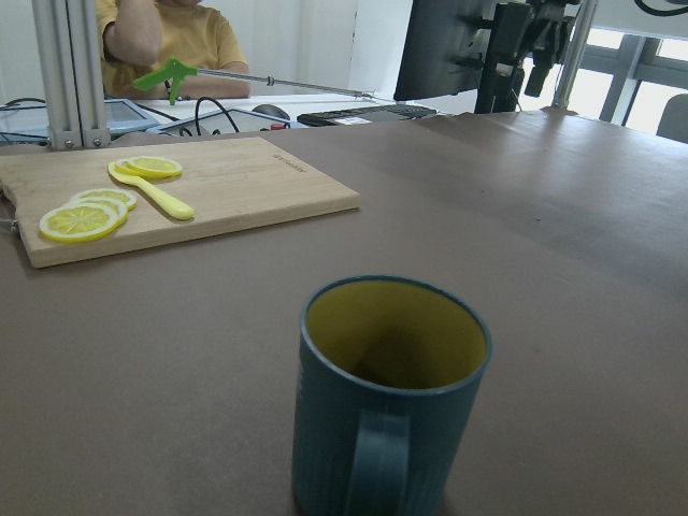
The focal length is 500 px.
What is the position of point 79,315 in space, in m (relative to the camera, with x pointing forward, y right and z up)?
(0.347, -0.185, -0.038)

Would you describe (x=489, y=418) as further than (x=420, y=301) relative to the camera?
Yes

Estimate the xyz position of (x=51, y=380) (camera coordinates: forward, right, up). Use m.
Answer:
(0.292, -0.172, -0.070)

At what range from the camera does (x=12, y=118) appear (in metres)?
0.984

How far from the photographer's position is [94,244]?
0.407m

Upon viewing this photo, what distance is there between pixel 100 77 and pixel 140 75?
2.789 feet

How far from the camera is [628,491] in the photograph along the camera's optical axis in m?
0.268

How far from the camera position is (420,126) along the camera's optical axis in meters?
0.992

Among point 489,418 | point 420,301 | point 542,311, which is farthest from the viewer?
point 542,311

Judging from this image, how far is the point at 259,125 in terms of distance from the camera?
1.146 meters

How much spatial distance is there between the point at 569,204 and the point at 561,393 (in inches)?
16.17

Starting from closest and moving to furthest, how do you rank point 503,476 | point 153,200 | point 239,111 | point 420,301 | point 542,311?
point 420,301 < point 503,476 < point 542,311 < point 153,200 < point 239,111

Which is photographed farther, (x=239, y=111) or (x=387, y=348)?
(x=239, y=111)

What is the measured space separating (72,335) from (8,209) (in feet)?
0.740

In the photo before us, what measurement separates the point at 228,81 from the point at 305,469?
1440mm

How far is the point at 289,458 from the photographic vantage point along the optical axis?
0.263 metres

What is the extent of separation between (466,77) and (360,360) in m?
1.119

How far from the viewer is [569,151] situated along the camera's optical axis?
0.953 meters

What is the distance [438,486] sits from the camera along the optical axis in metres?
0.219

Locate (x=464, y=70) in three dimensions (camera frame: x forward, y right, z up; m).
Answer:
(1.203, 0.290, 0.459)

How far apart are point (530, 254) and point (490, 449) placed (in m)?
0.287

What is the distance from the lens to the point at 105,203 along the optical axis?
1.480ft

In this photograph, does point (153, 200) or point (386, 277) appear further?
point (153, 200)
